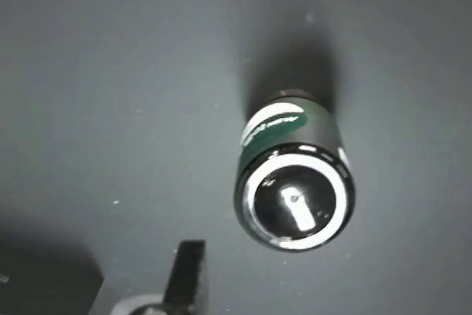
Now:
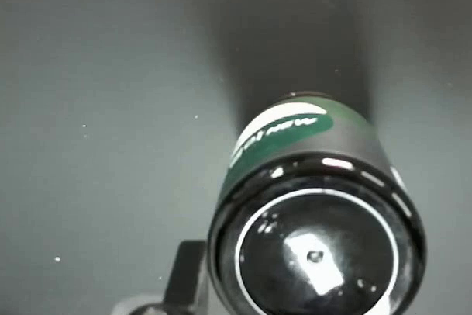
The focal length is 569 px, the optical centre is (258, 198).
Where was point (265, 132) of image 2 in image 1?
[266, 125]
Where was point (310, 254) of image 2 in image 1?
[292, 198]
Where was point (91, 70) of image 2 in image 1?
[144, 73]
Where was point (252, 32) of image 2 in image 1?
[255, 49]
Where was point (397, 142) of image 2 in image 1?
[354, 123]
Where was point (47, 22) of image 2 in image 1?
[115, 40]
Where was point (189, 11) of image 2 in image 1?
[213, 34]
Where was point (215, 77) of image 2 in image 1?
[229, 78]
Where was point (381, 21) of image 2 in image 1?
[343, 42]
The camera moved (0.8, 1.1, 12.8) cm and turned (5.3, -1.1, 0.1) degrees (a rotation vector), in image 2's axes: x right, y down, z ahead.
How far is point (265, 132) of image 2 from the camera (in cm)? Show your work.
In image 1: (266, 125)
Lens distortion: small
Corrected for the turn = (266, 125) rotated by (-5.3, 1.1, -0.1) degrees = (277, 178)
Shift in y = 178 - 132 = 46 px
Pixels from centre = 178 - 198 = -20 px
Depth = (focal length × move down - pixels from centre × move ahead) / shift = (569 × 1.1 - (-20) × 12.8) / 46 = (625.9 - (-256)) / 46 = 881.9 / 46 = 19.2 cm
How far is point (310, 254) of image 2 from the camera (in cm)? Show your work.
In image 1: (292, 198)
Lens distortion: small
Corrected for the turn = (292, 198) rotated by (-5.3, 1.1, -0.1) degrees = (303, 251)
Shift in x = 303 - 310 = -7 px, too small to triangulate
Estimated depth ≈ 16.3 cm
